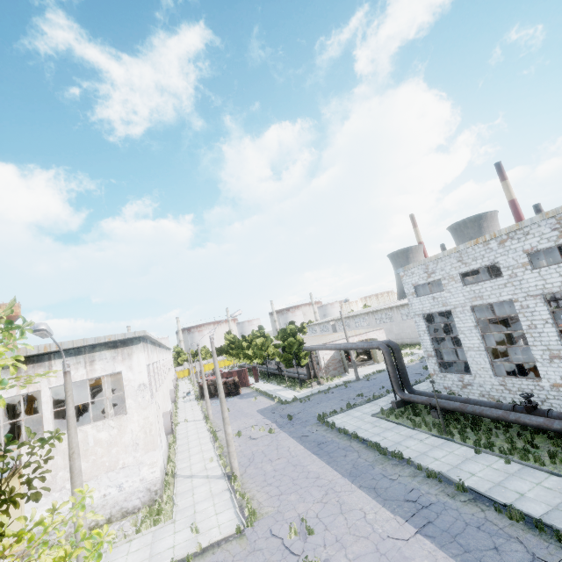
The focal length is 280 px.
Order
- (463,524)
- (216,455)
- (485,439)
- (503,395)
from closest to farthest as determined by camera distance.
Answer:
1. (463,524)
2. (485,439)
3. (503,395)
4. (216,455)

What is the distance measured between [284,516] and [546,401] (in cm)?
1697

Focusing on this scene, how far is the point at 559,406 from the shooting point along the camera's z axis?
16578mm

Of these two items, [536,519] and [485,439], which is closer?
[536,519]

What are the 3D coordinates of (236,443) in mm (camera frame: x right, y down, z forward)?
(-3689, 13477, 23375)

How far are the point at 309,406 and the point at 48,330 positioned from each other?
25158 millimetres

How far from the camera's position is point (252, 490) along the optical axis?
15.7 m

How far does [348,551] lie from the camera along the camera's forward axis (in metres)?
10.2

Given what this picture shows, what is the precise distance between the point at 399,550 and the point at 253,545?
5.77 metres

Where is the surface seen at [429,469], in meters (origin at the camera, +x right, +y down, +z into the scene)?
(7.32, 9.26, 13.81)

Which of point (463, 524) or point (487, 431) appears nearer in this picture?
point (463, 524)

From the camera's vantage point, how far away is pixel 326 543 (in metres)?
10.8

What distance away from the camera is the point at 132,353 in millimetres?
17938

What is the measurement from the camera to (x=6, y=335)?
12.2 ft

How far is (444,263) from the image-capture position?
869 inches

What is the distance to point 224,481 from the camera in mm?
17469

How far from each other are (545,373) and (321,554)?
1656 cm

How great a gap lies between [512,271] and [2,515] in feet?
76.4

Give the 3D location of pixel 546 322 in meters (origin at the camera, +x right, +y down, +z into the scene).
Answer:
(15.67, 2.46, 16.58)

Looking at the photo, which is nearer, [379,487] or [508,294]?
[379,487]

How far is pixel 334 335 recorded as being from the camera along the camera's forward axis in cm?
4525

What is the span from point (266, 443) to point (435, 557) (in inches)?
575

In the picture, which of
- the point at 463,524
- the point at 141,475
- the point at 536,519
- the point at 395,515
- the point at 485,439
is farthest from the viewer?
the point at 141,475
